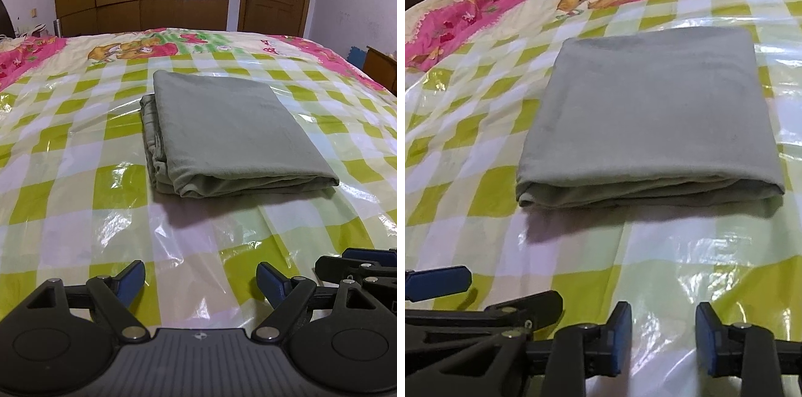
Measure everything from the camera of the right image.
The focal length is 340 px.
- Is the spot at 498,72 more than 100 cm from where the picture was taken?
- No
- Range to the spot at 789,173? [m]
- 0.218 m
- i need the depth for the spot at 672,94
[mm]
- 274 mm
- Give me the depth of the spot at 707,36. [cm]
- 32.6 cm
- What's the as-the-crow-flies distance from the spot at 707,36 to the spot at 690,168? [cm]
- 20.0 cm
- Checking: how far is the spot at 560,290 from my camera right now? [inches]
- 8.8 in
